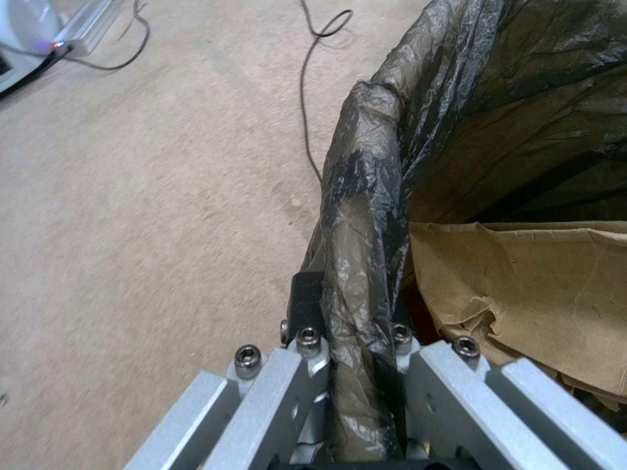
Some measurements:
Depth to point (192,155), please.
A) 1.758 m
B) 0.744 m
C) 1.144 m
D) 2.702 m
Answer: B
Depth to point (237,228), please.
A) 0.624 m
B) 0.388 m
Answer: A
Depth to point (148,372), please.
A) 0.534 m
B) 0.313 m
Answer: A
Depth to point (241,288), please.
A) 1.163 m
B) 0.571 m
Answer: B
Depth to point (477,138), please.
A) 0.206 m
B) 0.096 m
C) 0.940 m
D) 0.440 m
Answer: A
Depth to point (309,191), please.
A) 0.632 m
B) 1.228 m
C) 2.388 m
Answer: A
